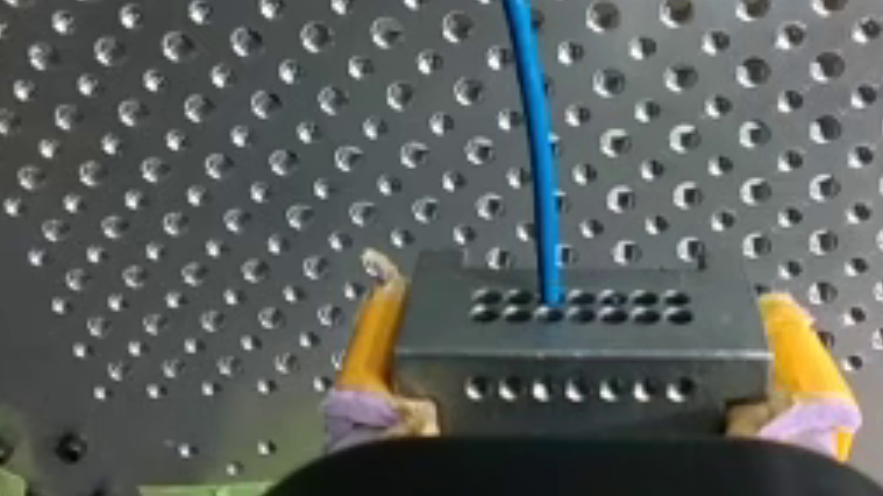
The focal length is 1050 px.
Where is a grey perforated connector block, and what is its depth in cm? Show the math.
Position in the image: (577, 365)
Edge pixels: (403, 341), (762, 348)
Apparent size = sqrt((762 - 403)**2 + (348 - 341)**2) = 359 px
Real size ~ 4.0 cm
Depth = focal length * real size / apparent size = 1050 * 4.0 / 359 = 11.7 cm
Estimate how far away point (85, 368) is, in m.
0.369
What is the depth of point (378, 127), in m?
0.313
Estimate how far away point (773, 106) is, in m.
0.298
